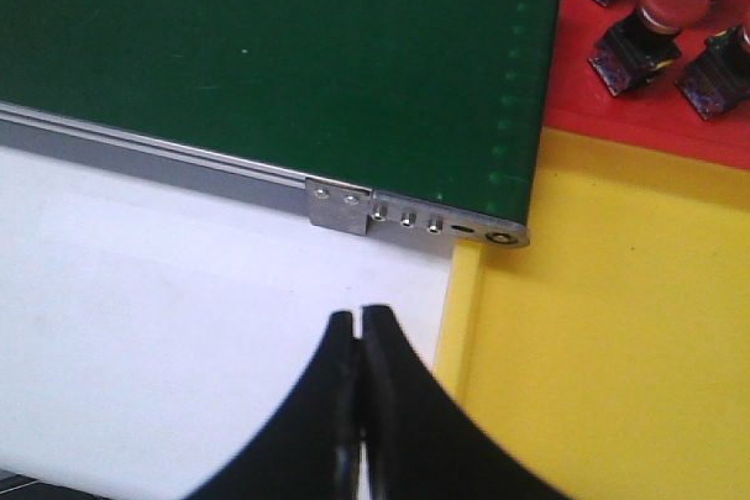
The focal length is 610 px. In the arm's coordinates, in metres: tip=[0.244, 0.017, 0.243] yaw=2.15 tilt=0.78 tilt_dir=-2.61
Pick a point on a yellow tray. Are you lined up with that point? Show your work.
Yellow tray: pixel (597, 346)
Going straight down, the gripper lands at: (351, 426)
Error right in the image ≈ 0.135 m
Error up in the image ≈ 0.041 m
Image right, in the arm's axes = (cos(yaw), sin(yaw)) = (cos(2.15), sin(2.15)) = (-0.547, 0.837)
Image up, in the arm's axes = (-sin(yaw), cos(yaw)) = (-0.837, -0.547)
Move = error right × image right + error up × image up = 0.135 × (-0.547, 0.837) + 0.041 × (-0.837, -0.547) = (-0.108, 0.091) m
New position = tip + move = (0.244, 0.017) + (-0.108, 0.091) = (0.136, 0.108) m
Length of the move = √((-0.108)² + 0.091²) = 0.141 m
Lined up (within 0.02 m)? 0.141 ≥ 0.02, so no
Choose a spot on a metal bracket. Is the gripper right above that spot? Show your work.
Metal bracket: pixel (339, 205)
Going straight down, the gripper lands at: (351, 426)
Error right in the image ≈ -0.007 m
Error up in the image ≈ 0.104 m
Image right, in the arm's axes = (cos(yaw), sin(yaw)) = (cos(2.15), sin(2.15)) = (-0.547, 0.837)
Image up, in the arm's axes = (-sin(yaw), cos(yaw)) = (-0.837, -0.547)
Move = error right × image right + error up × image up = -0.007 × (-0.547, 0.837) + 0.104 × (-0.837, -0.547) = (-0.083, -0.063) m
New position = tip + move = (0.244, 0.017) + (-0.083, -0.063) = (0.161, -0.046) m
Length of the move = √((-0.083)² + (-0.063)²) = 0.104 m
Lined up (within 0.02 m)? 0.104 ≥ 0.02, so no
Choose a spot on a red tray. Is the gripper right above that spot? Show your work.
Red tray: pixel (654, 117)
Going straight down, the gripper lands at: (351, 426)
Error right in the image ≈ 0.193 m
Error up in the image ≈ 0.182 m
Image right, in the arm's axes = (cos(yaw), sin(yaw)) = (cos(2.15), sin(2.15)) = (-0.547, 0.837)
Image up, in the arm's axes = (-sin(yaw), cos(yaw)) = (-0.837, -0.547)
Move = error right × image right + error up × image up = 0.193 × (-0.547, 0.837) + 0.182 × (-0.837, -0.547) = (-0.258, 0.062) m
New position = tip + move = (0.244, 0.017) + (-0.258, 0.062) = (-0.014, 0.079) m
Length of the move = √((-0.258)² + 0.062²) = 0.265 m
Lined up (within 0.02 m)? 0.265 ≥ 0.02, so no
